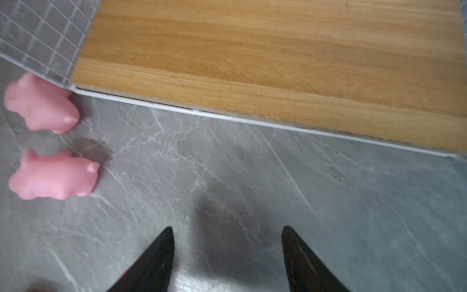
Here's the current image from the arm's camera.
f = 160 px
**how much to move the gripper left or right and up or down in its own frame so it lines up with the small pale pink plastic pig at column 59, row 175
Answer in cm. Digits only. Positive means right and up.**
(-10.6, 2.2)

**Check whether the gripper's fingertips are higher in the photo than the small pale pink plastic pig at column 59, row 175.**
no

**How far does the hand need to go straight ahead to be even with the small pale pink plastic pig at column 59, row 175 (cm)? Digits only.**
2.3

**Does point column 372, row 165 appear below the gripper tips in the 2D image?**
no

